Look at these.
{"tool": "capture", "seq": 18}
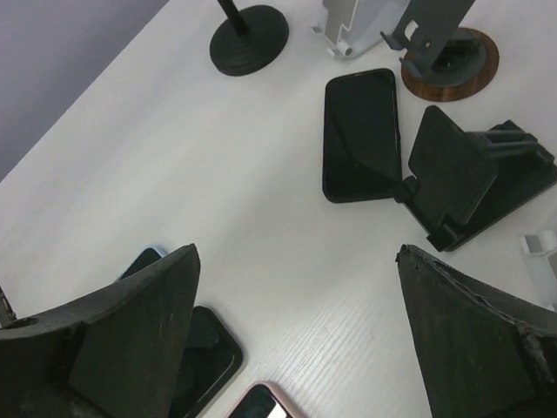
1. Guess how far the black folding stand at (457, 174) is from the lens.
0.25 metres.
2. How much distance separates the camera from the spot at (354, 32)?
0.40 metres.
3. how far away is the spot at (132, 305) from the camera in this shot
0.09 metres.
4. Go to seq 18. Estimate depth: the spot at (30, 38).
0.59 metres.
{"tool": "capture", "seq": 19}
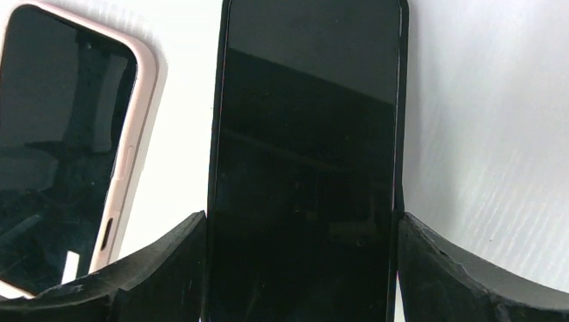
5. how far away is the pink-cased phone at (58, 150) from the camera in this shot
0.19 metres.
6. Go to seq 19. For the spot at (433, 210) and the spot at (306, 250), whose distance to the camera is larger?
The spot at (433, 210).
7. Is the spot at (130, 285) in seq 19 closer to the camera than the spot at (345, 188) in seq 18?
Yep.
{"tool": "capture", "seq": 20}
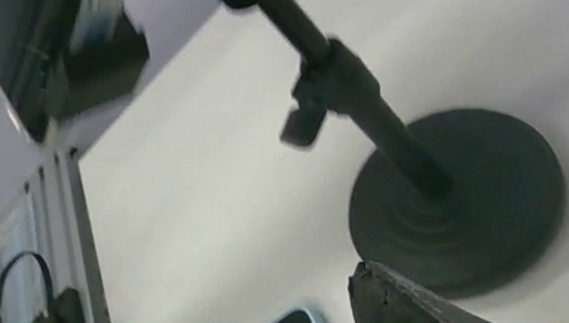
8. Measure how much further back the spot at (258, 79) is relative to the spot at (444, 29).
0.10 metres.
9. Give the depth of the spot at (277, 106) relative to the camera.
0.52 metres.
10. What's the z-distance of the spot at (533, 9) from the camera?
0.42 metres.
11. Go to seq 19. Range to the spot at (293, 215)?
0.14 metres.
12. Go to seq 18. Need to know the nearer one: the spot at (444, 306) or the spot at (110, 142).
The spot at (444, 306).
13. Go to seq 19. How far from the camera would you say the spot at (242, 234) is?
0.15 metres.
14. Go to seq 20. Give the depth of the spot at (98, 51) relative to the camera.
0.15 metres.
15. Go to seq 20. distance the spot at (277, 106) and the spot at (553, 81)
0.20 metres.
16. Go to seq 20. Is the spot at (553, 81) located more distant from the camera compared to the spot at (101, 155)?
Nope.
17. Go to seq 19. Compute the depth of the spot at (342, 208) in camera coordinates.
0.14 metres.
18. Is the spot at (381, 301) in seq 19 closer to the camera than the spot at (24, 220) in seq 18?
Yep.
